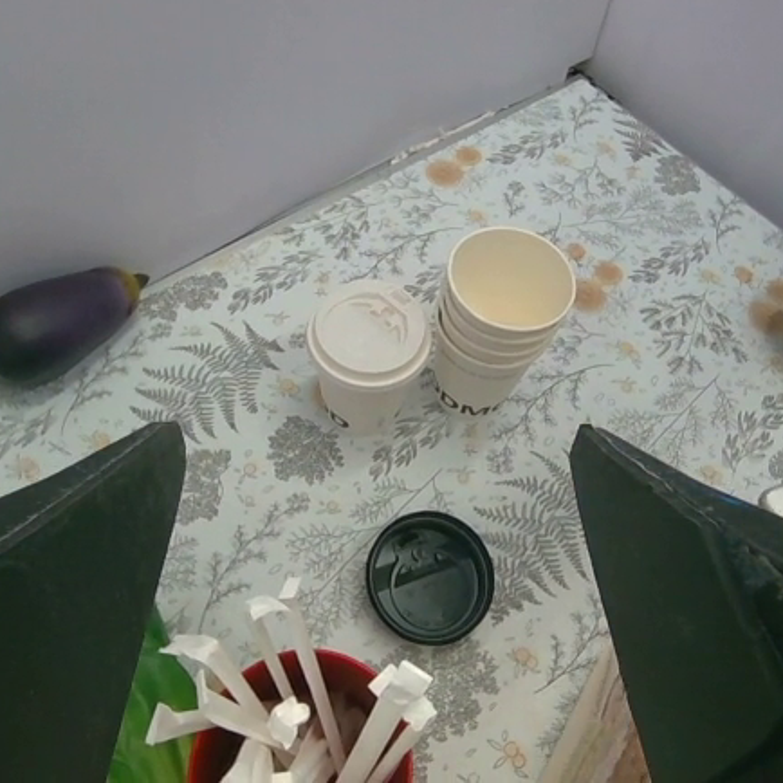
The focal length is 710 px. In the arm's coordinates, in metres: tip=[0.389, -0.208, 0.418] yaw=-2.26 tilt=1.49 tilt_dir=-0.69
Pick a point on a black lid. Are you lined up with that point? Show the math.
Black lid: pixel (428, 565)
Spot straight below the gripper: (333, 697)
Gap right in the picture ≈ 0.066 m
Gap up in the picture ≈ 0.100 m
Picture right, in the arm's axes = (cos(yaw), sin(yaw)) = (cos(-2.26), sin(-2.26)) = (-0.636, -0.772)
Picture up, in the arm's axes = (-sin(yaw), cos(yaw)) = (0.772, -0.636)
Move = gap right × picture right + gap up × picture up = 0.066 × (-0.636, -0.772) + 0.100 × (0.772, -0.636) = (0.035, -0.115) m
Target = tip + move = (0.389, -0.208) + (0.035, -0.115) = (0.424, -0.323) m
Length of the move = √(0.035² + (-0.115)²) = 0.120 m
Lined up (within 0.02 m)? 0.120 ≥ 0.02, so no
